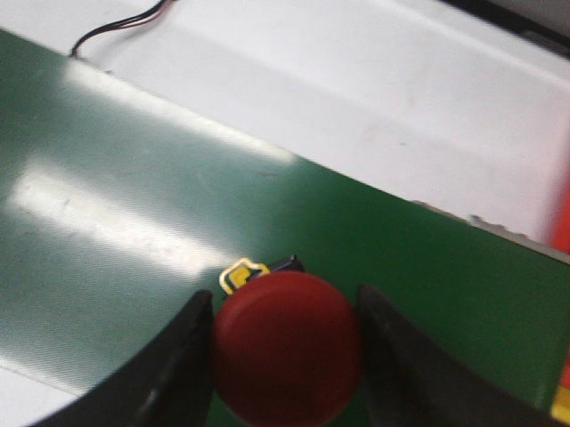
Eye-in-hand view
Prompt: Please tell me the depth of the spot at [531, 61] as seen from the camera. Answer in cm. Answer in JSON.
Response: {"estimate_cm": 33.7}

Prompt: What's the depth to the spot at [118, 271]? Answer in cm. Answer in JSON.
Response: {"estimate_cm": 21.5}

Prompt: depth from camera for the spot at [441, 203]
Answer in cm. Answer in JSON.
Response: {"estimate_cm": 31.1}

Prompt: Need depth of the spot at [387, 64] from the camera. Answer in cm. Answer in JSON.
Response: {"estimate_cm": 32.4}

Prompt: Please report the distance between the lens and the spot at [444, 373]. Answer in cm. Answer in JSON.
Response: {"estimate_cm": 7.4}

